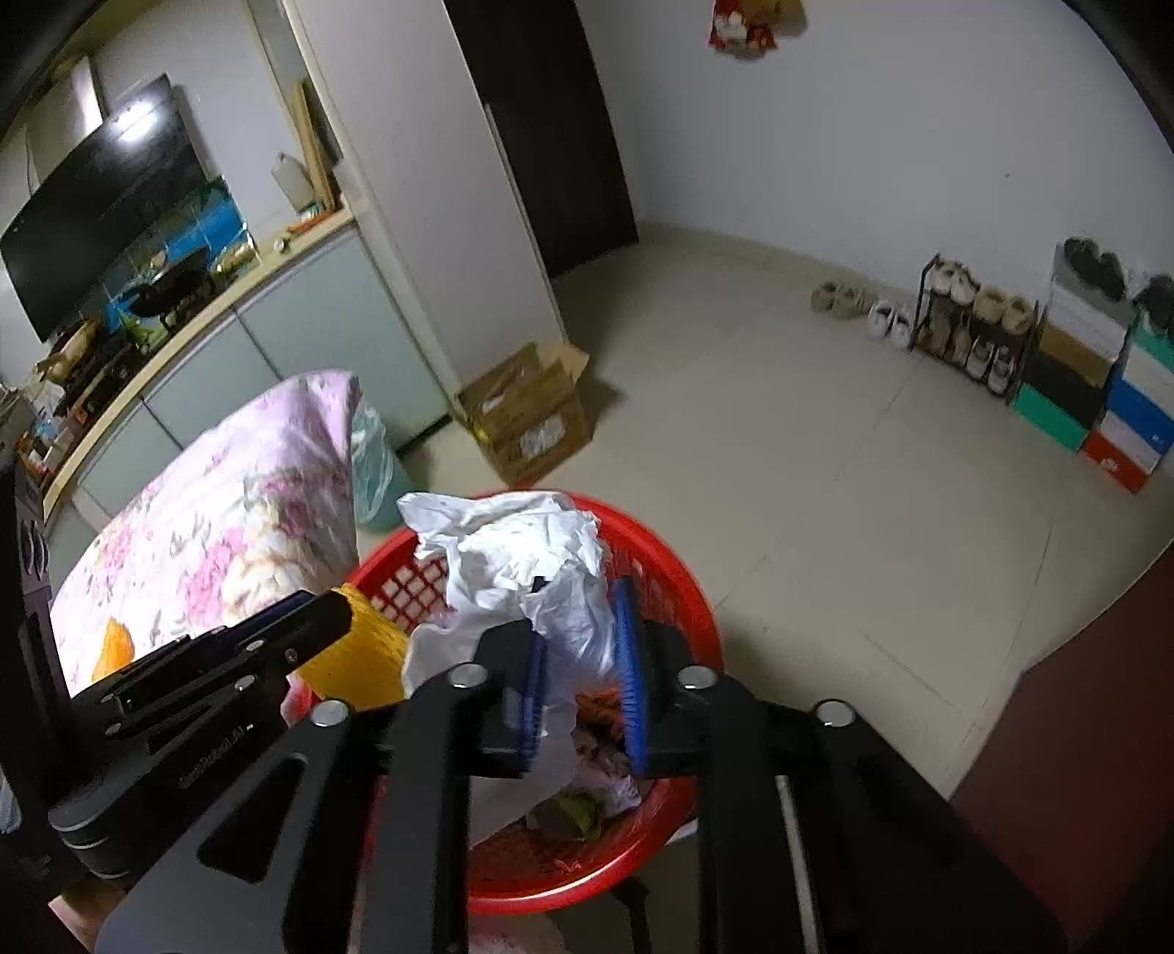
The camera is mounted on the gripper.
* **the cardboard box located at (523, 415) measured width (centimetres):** 29.7
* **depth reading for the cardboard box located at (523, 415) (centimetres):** 105.3
